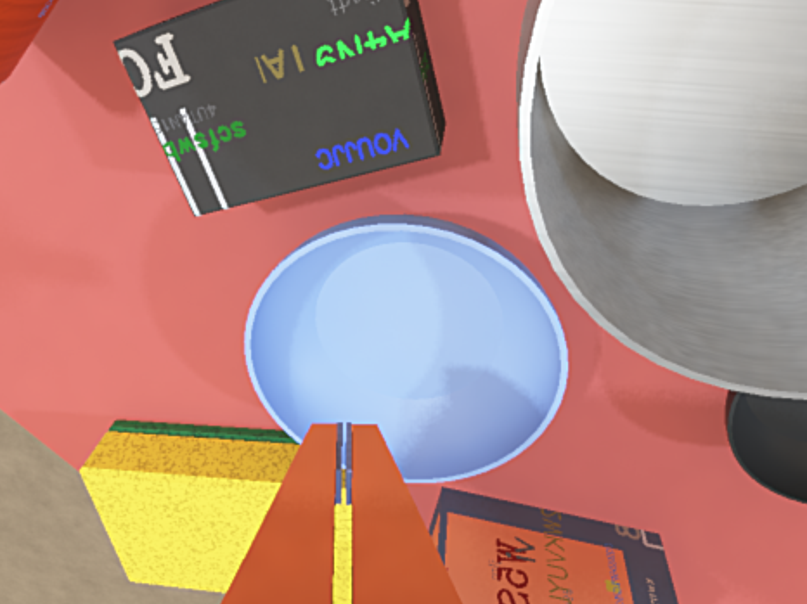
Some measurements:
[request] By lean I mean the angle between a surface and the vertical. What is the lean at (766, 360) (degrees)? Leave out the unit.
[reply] 0
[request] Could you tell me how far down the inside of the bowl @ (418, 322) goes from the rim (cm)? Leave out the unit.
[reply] 2.2
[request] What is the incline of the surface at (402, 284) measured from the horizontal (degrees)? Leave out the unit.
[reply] 0
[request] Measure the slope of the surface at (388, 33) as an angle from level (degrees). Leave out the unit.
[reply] 0
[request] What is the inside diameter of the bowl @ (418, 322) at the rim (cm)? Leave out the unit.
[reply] 8.6
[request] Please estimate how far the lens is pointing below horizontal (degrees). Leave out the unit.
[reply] 58
